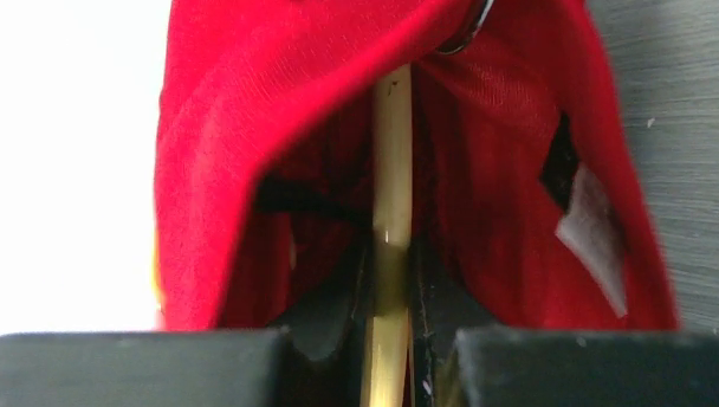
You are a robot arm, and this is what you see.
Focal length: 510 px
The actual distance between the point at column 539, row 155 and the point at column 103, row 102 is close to 610 mm.
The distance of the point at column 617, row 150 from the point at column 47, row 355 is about 108 mm.
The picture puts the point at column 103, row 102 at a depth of 619 mm.
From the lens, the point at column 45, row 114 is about 582 mm away.
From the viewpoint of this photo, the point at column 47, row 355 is 36 mm away.
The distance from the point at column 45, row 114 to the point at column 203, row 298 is 593 mm.
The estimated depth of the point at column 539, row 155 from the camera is 129 mm.
